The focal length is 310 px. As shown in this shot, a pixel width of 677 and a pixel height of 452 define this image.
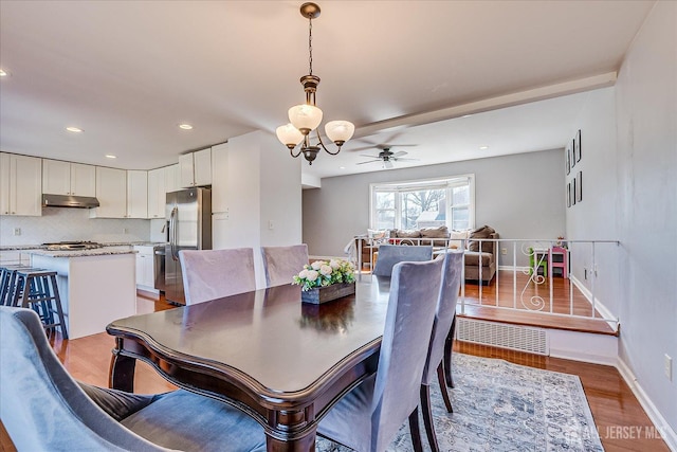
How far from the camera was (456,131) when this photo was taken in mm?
4602

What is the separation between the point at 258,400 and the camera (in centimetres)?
82

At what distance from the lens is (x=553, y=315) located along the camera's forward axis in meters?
3.07

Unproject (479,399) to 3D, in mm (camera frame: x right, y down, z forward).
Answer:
(934, 1147, 2066)

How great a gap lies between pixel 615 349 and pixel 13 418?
3574 millimetres

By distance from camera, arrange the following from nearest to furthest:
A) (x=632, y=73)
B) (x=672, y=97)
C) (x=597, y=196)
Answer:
(x=672, y=97) → (x=632, y=73) → (x=597, y=196)

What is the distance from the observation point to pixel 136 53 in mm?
2223

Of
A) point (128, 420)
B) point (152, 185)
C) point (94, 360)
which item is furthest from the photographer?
point (152, 185)

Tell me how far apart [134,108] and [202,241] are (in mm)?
1788

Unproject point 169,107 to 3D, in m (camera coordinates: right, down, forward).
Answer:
(-1.70, -1.20, 3.16)

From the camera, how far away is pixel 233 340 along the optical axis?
1.14 metres

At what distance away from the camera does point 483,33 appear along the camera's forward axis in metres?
2.06

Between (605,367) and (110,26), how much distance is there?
4.35 meters

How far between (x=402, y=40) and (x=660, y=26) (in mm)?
1453

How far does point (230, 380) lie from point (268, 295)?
102 centimetres

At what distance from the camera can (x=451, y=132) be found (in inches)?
183

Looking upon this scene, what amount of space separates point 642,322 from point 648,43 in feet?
5.81

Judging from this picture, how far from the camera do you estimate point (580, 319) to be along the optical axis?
295cm

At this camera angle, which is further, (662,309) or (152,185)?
(152,185)

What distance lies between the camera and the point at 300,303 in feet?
5.66

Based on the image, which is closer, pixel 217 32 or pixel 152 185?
pixel 217 32

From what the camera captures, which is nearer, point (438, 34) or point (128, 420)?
point (128, 420)

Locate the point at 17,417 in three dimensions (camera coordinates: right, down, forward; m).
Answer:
(-0.59, 0.35, 0.57)
